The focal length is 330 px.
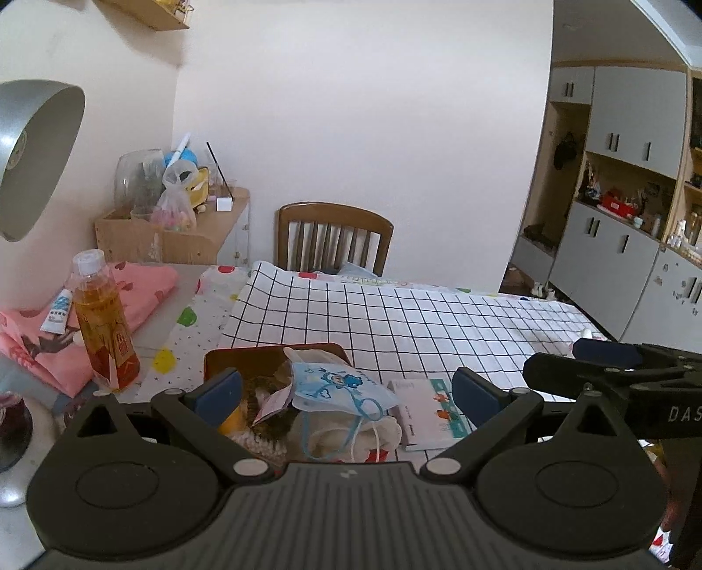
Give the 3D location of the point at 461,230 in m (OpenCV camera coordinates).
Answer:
(0.528, -0.287, 1.457)

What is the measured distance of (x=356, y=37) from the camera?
3.282ft

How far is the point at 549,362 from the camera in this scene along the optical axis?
0.455ft

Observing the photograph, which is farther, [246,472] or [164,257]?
[164,257]

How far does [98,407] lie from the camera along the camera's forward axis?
0.07 m

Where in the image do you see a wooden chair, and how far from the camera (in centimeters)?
(333, 236), 134.0 centimeters

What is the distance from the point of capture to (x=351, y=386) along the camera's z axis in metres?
0.34

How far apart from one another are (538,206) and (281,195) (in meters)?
2.86

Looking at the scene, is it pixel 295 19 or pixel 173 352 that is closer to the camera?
pixel 173 352

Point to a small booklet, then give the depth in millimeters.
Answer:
(428, 407), 405 millimeters

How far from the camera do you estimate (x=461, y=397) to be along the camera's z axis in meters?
0.12

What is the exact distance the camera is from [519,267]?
3.07 meters

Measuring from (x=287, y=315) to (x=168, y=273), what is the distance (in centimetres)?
26.6

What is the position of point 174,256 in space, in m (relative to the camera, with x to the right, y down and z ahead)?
(-0.414, -0.086, 0.706)

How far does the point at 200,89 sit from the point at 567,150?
10.522 feet

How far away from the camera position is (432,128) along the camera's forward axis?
3.994 ft

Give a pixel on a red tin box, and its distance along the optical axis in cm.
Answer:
(210, 357), 38.2 cm

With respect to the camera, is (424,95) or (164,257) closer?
(164,257)

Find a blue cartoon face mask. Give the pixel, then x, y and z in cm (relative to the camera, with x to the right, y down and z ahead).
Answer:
(338, 388), at (-1.1, 9.9, 32.9)

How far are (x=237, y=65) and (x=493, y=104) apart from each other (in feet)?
3.57

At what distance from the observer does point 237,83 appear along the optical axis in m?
1.03
